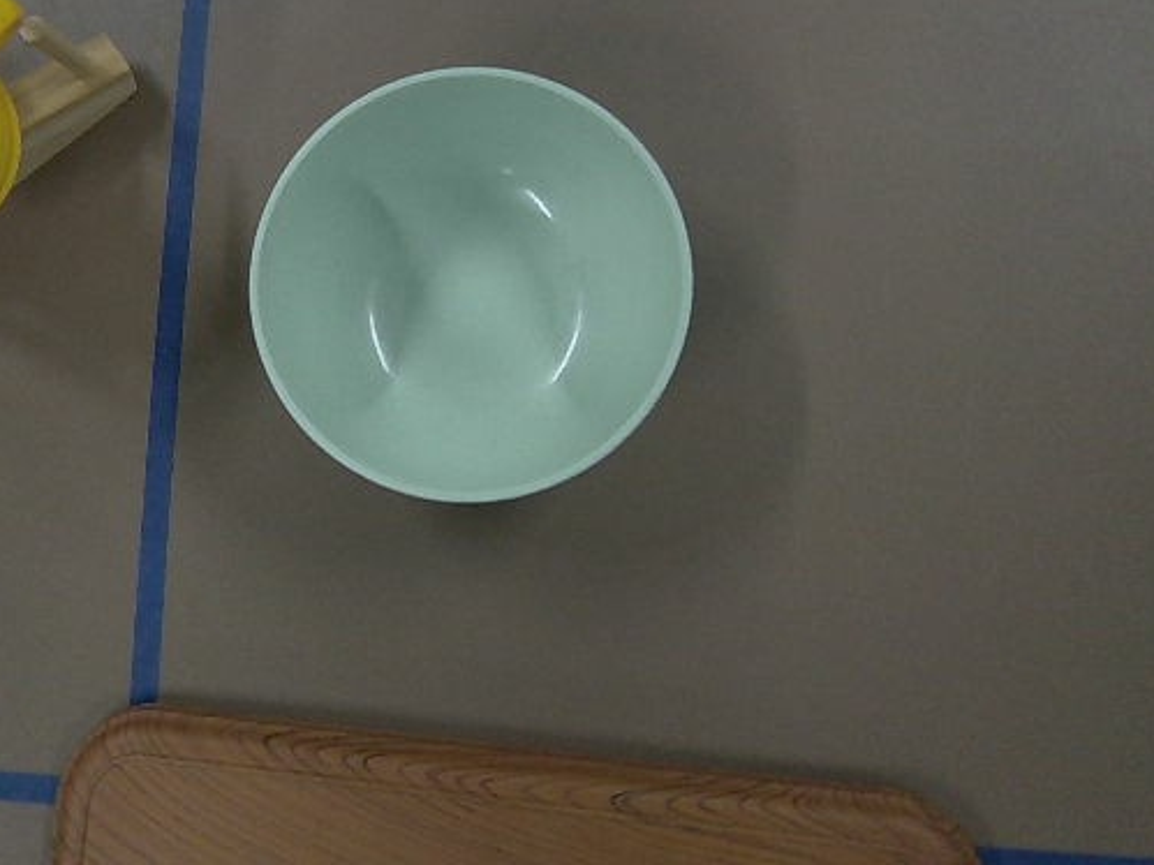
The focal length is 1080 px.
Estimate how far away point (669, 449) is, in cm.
36.6
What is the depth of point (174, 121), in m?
0.402
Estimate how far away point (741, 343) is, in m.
0.368
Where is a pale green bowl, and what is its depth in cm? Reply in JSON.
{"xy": [475, 269], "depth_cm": 37.4}
